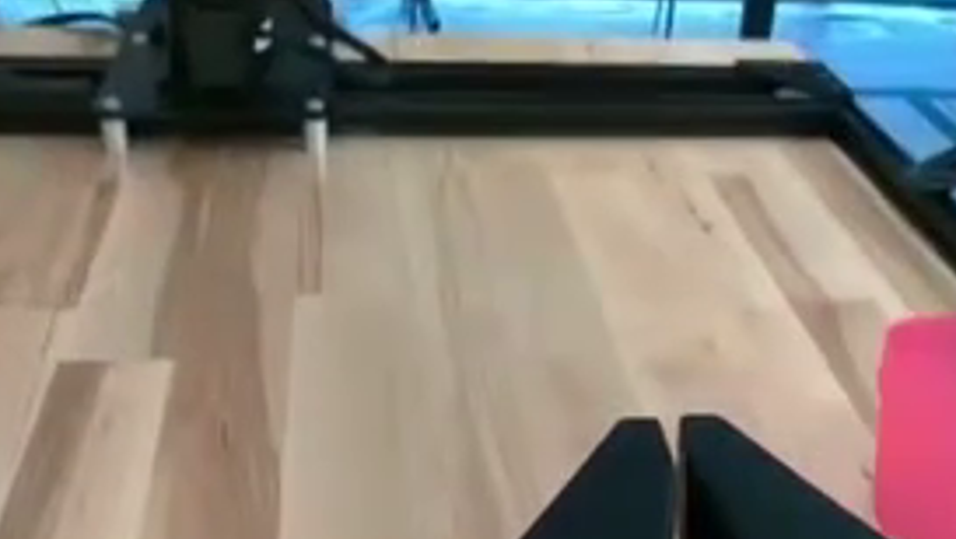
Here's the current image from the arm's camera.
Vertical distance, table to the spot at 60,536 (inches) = 0.0
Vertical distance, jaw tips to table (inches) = 7.8
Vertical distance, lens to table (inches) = 10.6
